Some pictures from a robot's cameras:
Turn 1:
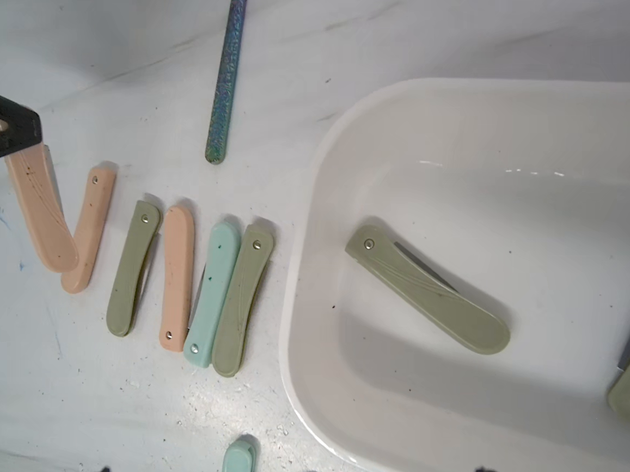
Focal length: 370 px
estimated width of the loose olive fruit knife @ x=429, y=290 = 2.2 cm.
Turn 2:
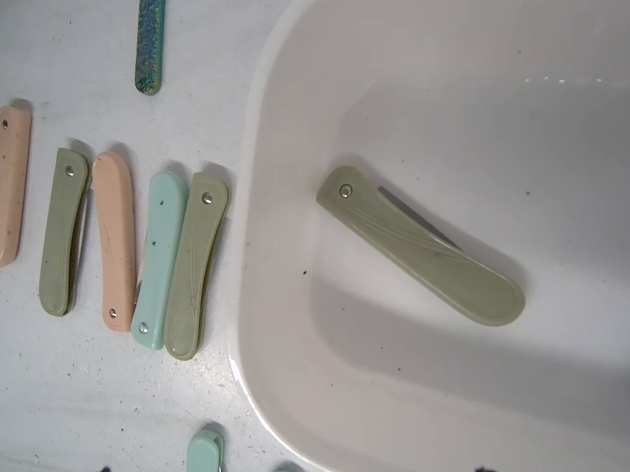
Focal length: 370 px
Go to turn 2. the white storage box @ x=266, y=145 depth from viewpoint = 13.4 cm.
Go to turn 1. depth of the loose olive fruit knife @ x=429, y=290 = 21.7 cm.
